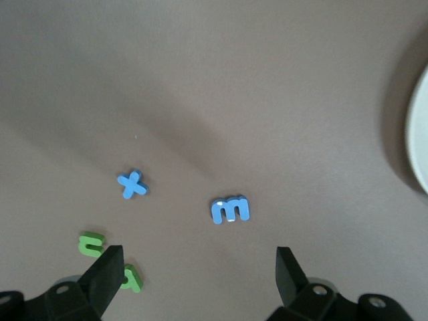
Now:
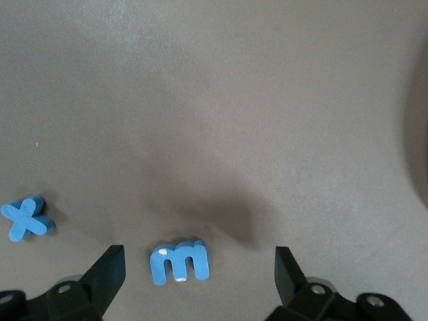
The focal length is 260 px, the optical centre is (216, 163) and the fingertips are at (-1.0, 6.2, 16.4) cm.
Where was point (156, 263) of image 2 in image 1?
[215, 210]
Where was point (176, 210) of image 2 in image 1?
[226, 177]
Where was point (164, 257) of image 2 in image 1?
[220, 206]
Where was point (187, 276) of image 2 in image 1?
[235, 218]
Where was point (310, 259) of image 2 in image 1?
[315, 207]
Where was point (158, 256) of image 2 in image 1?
[216, 206]
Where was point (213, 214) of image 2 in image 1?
[251, 179]
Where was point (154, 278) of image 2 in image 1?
[214, 220]
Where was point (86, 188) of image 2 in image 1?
[168, 164]
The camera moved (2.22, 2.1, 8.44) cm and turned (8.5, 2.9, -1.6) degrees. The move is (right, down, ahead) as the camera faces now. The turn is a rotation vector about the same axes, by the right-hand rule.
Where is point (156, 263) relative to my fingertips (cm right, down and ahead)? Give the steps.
Match in image 1: (215, 210)
Lens distortion: small
Without the rotation = (215, 210) rotated by (-8.5, -2.9, 1.6) degrees = (200, 251)
Shift in x = 200 - 156 = 44 px
Pixels from centre = 200 - 216 = -16 px
Depth = (focal length · move right - pixels from centre · move ahead) / shift = (260 · 2.22 - (-16) · 8.44) / 44 = (577.2 - (-135.04)) / 44 = 712.24 / 44 = 16.2 cm
Right of the camera = (x - centre x) · depth / focal length = (156 - 216) · 16.2 / 260 = -3.7 cm
Down from the camera = (y - centre y) · depth / focal length = (263 - 163) · 16.2 / 260 = 6.2 cm
Offset = (right, down, depth) - fingertips = (-3.7, 6.2, 16.2) - (-1.0, 6.2, 16.4) = (-2.7, 0.0, -0.2) cm
Between the fingers? maybe
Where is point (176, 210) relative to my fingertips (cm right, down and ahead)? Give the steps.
Match in image 1: (226, 177)
Lens distortion: small
Without the rotation = (226, 177) rotated by (-8.5, -2.9, 1.6) degrees = (212, 216)
Shift in x = 212 - 176 = 36 px
Pixels from centre = 212 - 216 = -4 px
Depth = (focal length · move right - pixels from centre · move ahead) / shift = (260 · 2.22 - (-4) · 8.44) / 36 = (577.2 - (-33.76)) / 36 = 610.96 / 36 = 17.0 cm
Right of the camera = (x - centre x) · depth / focal length = (176 - 216) · 17.0 / 260 = -2.6 cm
Down from the camera = (y - centre y) · depth / focal length = (210 - 163) · 17.0 / 260 = 3.1 cm
Offset = (right, down, depth) - fingertips = (-2.6, 3.1, 17.0) - (-1.0, 6.2, 16.4) = (-1.6, -3.1, 0.6) cm
Between the fingers? no
